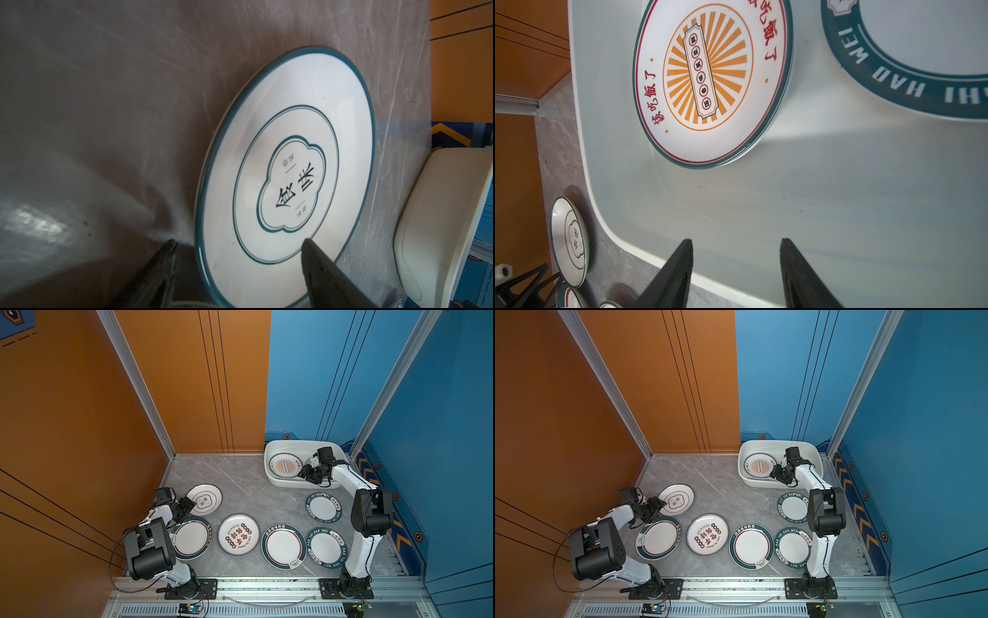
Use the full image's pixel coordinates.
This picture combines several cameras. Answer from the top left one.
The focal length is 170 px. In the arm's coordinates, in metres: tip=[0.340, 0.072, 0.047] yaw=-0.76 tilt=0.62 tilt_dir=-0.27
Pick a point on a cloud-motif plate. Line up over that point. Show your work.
Cloud-motif plate: at (294, 160)
Where the gripper would land: (222, 231)
Gap right in the picture ≈ 0.074 m
Gap up in the picture ≈ 0.032 m
Picture right, in the arm's axes = (cos(yaw), sin(yaw)) = (cos(-0.76), sin(-0.76)) = (0.725, -0.689)
Picture up, in the arm's axes = (-sin(yaw), cos(yaw)) = (0.689, 0.725)
Move = gap right · picture right + gap up · picture up = 0.074 · (0.725, -0.689) + 0.032 · (0.689, 0.725) = (0.076, -0.028) m
New position = tip + move = (0.340, 0.072) + (0.076, -0.028) = (0.416, 0.044) m
Distance to move = √(0.076² + (-0.028)²) = 0.081 m
Lined up before the move (within 0.02 m)? 0.081 ≥ 0.02, so no
